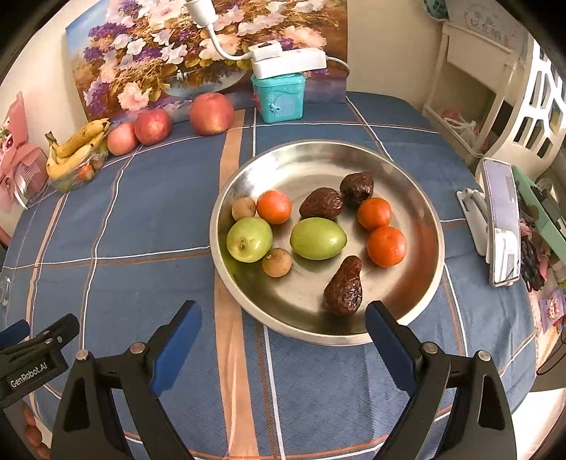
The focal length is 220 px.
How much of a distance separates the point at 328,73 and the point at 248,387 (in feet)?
1.634

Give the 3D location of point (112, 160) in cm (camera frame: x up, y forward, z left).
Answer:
(17.2, 32.6, 35.5)

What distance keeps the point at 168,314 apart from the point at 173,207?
5.21 inches

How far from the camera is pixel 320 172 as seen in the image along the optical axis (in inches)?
10.33

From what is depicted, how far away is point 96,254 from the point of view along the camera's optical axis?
22.1 cm

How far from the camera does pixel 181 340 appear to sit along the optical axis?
81mm

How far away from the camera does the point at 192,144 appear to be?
311mm

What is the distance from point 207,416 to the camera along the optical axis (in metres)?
0.137

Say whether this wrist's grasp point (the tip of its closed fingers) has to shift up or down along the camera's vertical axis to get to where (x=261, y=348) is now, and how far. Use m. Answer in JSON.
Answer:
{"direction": "down", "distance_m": 0.054}

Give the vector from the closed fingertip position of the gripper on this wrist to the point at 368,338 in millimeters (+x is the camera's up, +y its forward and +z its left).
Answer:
(-33, 11, -62)

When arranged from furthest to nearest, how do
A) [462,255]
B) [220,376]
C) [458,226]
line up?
[458,226]
[462,255]
[220,376]

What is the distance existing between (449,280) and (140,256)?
35.6cm

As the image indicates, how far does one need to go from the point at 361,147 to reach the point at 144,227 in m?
0.295

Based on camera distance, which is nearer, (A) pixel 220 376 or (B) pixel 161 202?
(A) pixel 220 376

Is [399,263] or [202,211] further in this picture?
[202,211]

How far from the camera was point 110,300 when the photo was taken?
191mm

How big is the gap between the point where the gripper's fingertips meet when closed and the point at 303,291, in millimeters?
67

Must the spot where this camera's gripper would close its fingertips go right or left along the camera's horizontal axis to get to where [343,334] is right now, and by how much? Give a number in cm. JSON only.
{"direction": "right", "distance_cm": 4.4}

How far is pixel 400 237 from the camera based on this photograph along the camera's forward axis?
18.0 centimetres

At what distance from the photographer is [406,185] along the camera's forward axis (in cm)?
22.0

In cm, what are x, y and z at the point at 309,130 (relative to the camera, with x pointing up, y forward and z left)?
(18.1, 31.5, -4.3)

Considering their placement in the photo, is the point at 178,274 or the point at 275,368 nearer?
the point at 275,368

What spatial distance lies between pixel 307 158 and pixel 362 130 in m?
0.151

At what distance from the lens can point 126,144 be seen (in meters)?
0.315

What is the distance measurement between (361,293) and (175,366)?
0.486 feet

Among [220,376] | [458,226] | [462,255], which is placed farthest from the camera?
[458,226]

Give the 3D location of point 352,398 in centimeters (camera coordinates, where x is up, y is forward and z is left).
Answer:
(-13.2, 14.2, -5.9)
